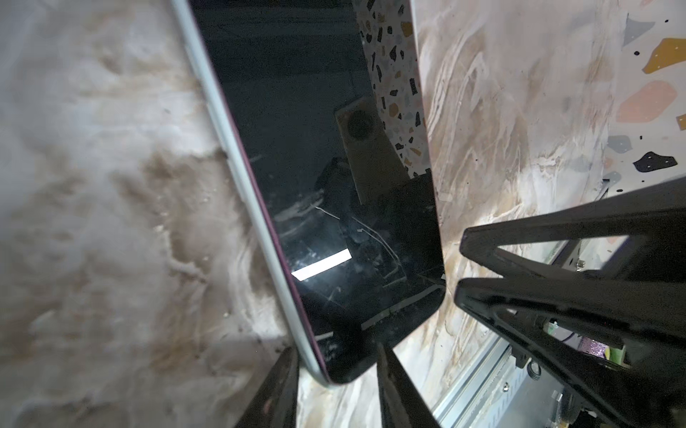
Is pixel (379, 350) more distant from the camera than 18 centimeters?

nope

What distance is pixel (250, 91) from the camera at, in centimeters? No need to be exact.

7 centimeters

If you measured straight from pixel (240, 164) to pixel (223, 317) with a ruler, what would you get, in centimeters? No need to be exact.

5 centimeters

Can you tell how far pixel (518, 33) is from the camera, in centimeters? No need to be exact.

16 centimeters

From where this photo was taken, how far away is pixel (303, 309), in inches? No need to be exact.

3 inches

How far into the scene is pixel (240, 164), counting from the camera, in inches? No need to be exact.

3 inches

